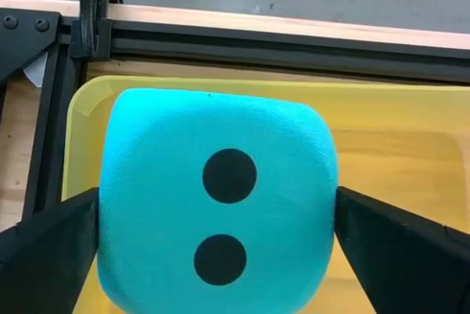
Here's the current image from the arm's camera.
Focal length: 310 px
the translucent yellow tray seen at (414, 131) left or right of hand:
right
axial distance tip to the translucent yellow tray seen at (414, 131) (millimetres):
106
